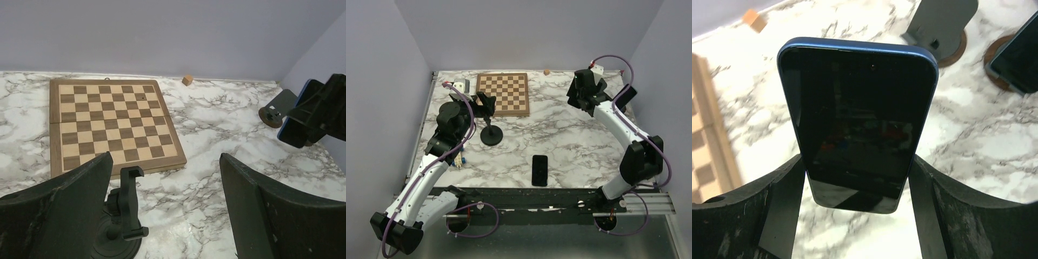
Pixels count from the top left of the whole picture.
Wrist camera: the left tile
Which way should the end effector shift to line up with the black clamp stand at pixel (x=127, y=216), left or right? Left
